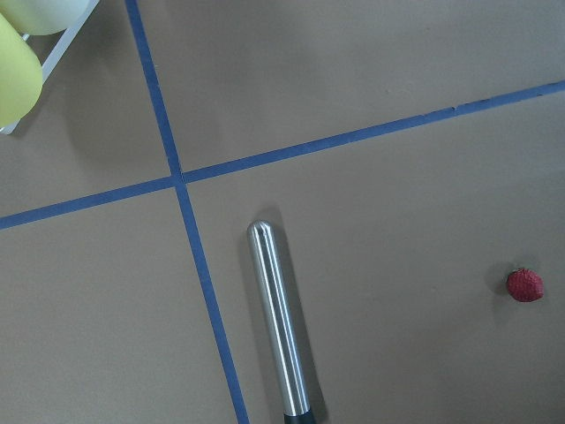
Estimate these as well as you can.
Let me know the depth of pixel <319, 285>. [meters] 0.379 meters.
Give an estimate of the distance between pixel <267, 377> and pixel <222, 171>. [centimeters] 19.2 centimeters.
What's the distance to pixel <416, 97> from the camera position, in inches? 15.0 inches.
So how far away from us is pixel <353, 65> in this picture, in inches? 14.8 inches.
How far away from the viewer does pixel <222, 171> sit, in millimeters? 366 millimeters.
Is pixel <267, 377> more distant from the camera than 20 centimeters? Yep.
